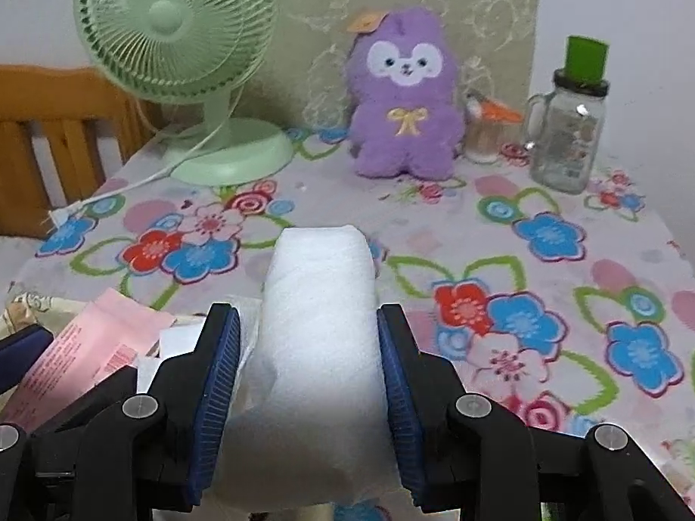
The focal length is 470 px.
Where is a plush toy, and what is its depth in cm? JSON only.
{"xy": [405, 96], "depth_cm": 52.3}
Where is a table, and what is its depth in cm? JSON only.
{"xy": [595, 286], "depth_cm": 37.0}
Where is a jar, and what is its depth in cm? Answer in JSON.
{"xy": [571, 136], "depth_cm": 48.2}
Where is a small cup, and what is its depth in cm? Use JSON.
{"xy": [486, 136], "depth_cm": 56.6}
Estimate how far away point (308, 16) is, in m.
0.610
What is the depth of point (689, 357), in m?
0.281
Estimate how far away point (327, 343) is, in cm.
9.6
